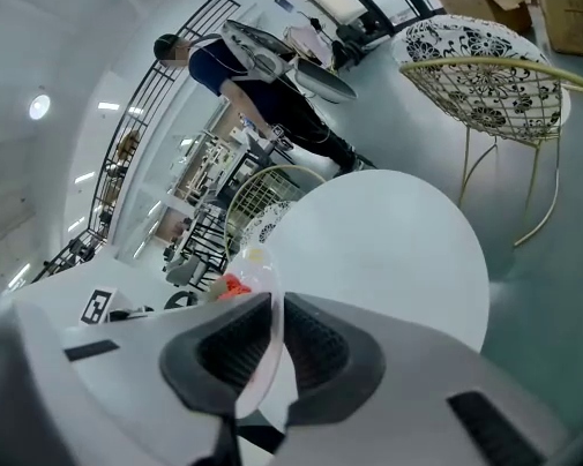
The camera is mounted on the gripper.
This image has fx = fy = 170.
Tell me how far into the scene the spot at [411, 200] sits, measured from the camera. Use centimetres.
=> 23.0
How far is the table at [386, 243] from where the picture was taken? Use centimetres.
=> 23.9
